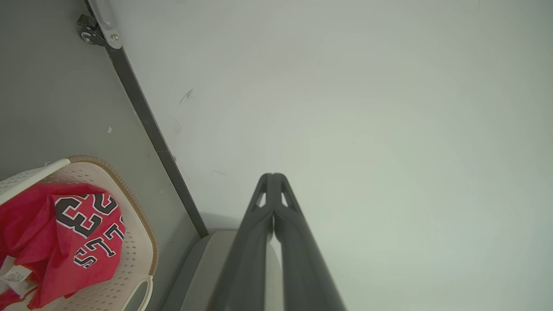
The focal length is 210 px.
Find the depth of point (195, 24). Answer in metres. Approximately 0.471 m
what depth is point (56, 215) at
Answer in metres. Approximately 0.303 m
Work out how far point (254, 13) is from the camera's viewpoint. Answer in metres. Approximately 0.423 m
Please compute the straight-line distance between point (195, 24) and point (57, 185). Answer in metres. Approximately 0.404 m
